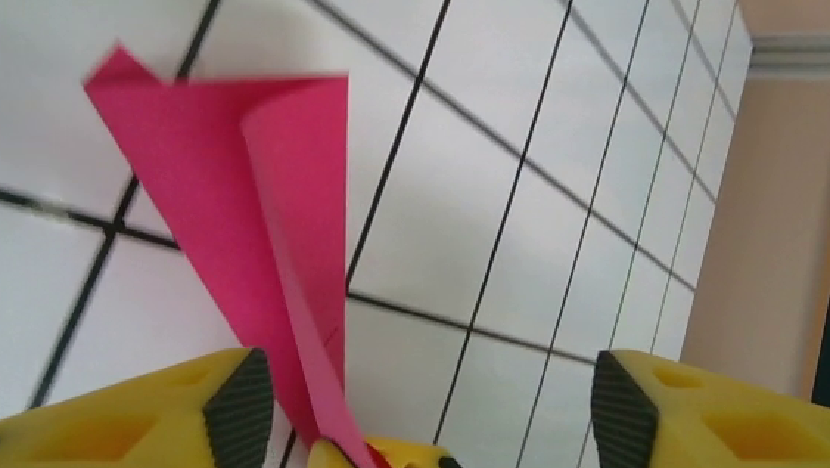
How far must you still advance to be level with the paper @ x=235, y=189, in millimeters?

Still 102 mm.

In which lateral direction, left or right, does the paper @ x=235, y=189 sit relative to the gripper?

Left, as far as I can tell.

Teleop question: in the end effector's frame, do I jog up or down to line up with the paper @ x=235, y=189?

It's down.

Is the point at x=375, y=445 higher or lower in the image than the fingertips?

The point at x=375, y=445 is lower in the image.

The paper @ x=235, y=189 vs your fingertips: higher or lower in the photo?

The paper @ x=235, y=189 is higher in the photo.

